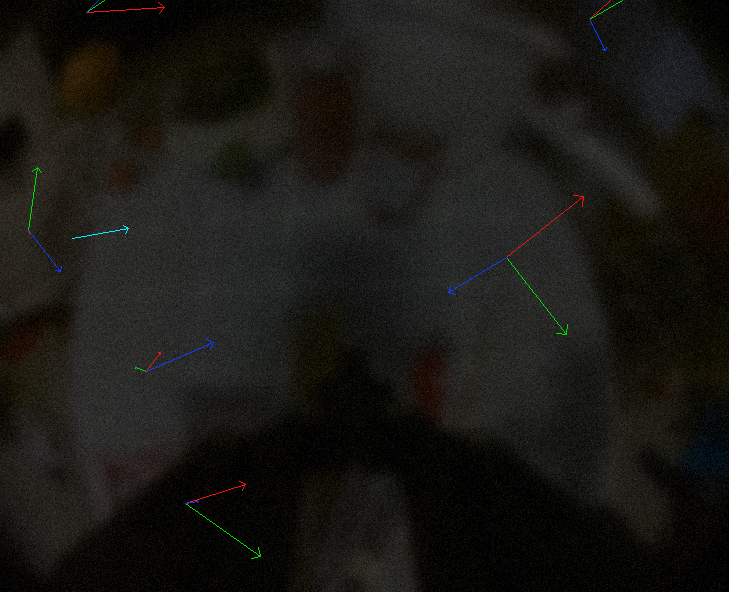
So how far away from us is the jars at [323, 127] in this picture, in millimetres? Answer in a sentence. That's 196 mm.
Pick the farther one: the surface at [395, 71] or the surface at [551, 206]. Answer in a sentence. The surface at [551, 206] is further away.
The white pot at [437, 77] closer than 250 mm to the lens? yes
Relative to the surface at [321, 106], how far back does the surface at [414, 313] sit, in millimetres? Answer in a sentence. That's about 45 mm.
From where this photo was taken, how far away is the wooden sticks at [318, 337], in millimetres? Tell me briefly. Around 211 mm.
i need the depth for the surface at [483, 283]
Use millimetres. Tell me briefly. Approximately 233 mm.
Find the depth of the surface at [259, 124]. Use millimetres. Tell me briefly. About 208 mm.
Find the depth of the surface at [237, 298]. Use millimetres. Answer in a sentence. The surface at [237, 298] sits about 218 mm away.
